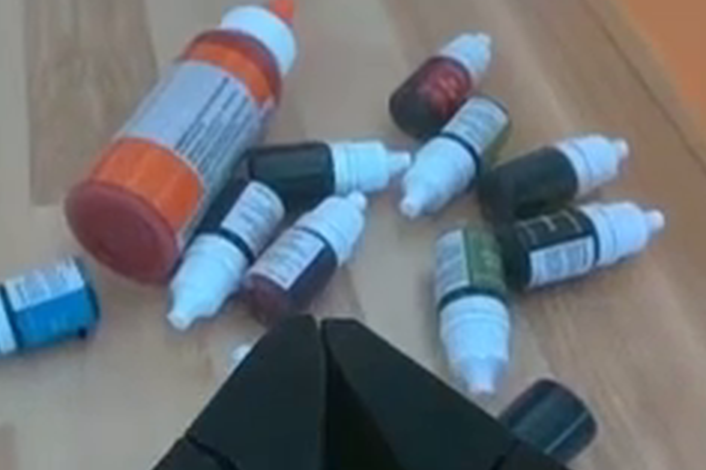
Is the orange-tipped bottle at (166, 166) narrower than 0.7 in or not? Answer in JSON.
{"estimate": false}
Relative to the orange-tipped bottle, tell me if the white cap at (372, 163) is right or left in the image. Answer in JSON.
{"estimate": "right"}
